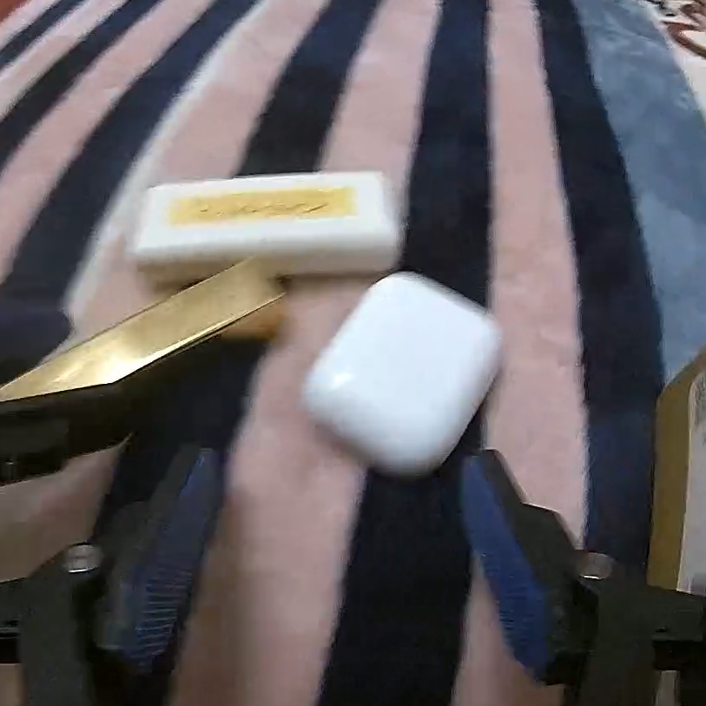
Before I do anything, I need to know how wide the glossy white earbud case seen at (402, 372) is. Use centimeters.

4.3 cm.

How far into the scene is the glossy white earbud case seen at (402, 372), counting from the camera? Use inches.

5.3 in.

